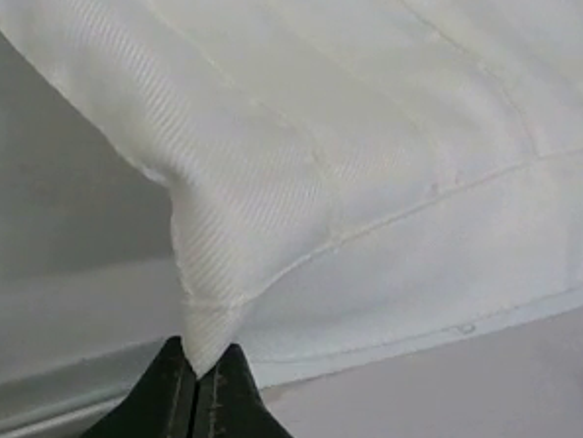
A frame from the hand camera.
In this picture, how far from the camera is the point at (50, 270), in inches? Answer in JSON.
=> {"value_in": 8.8}
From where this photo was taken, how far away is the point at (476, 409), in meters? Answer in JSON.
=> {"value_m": 0.366}
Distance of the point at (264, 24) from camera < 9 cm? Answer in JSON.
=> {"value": false}
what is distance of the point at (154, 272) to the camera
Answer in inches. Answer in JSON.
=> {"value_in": 9.6}
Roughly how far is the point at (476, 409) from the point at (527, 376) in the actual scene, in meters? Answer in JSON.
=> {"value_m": 0.034}
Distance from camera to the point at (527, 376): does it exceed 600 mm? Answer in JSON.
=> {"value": false}
